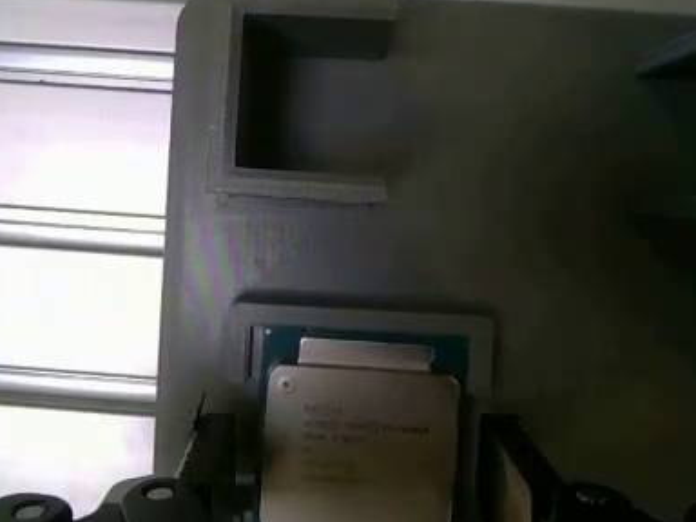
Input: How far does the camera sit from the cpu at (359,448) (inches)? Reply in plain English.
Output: In this image, the depth of the cpu at (359,448) is roughly 6.2 in.
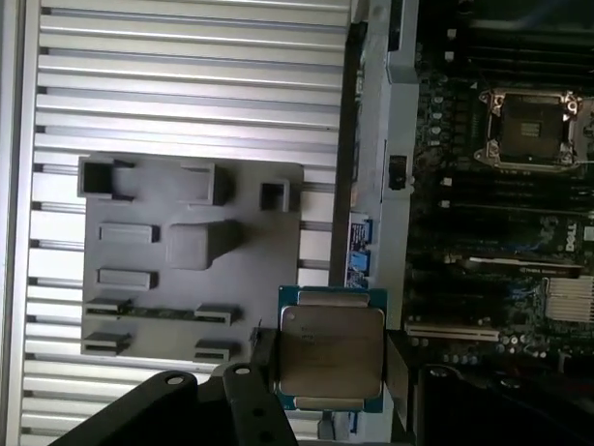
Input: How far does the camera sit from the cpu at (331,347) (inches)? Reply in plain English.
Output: In this image, the depth of the cpu at (331,347) is roughly 6.2 in.
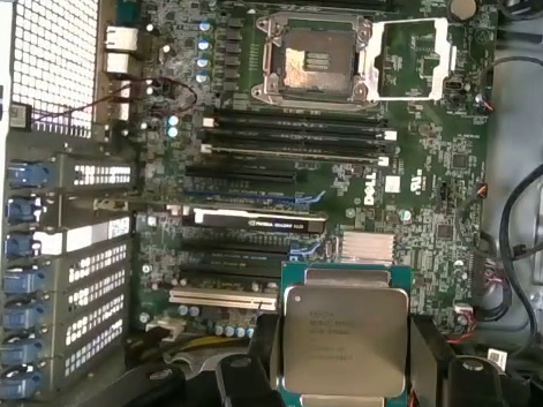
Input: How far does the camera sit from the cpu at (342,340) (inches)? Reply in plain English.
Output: In this image, the depth of the cpu at (342,340) is roughly 6.2 in.
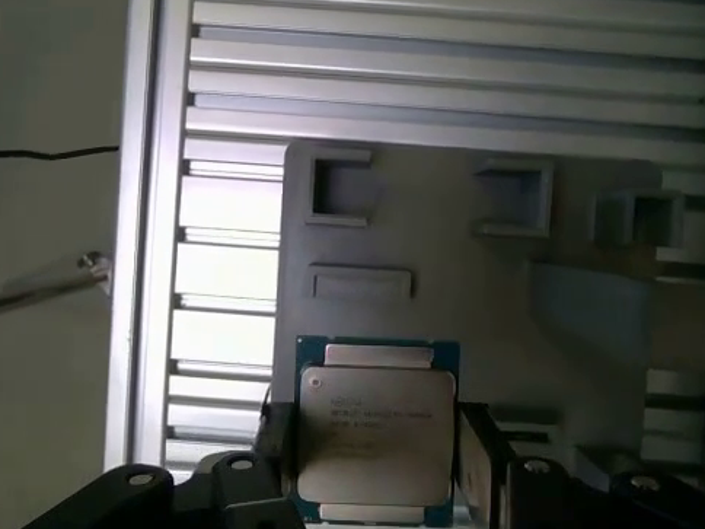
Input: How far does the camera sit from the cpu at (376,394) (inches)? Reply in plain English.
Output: In this image, the depth of the cpu at (376,394) is roughly 6.2 in.
